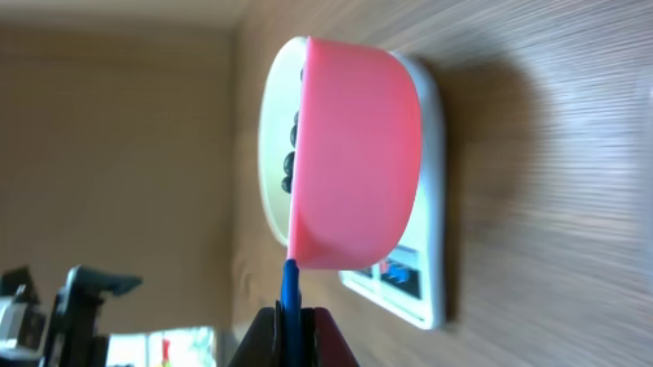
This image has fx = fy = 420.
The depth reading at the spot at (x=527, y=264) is 10.3 inches.
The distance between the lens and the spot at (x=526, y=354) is 10.4 inches.
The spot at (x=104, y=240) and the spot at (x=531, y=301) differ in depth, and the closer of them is the spot at (x=531, y=301).
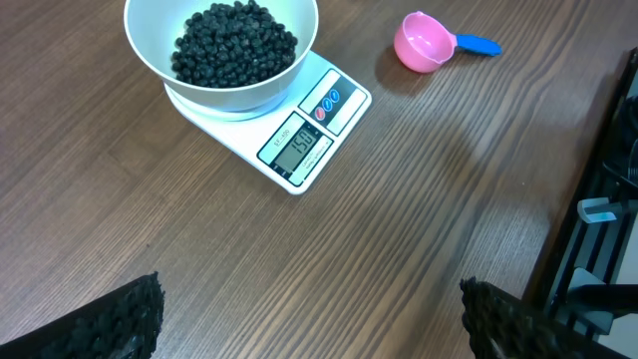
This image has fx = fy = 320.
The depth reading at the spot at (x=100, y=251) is 12.0 inches.
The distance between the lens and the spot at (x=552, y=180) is 15.2 inches.
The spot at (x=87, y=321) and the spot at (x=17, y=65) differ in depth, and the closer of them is the spot at (x=87, y=321).
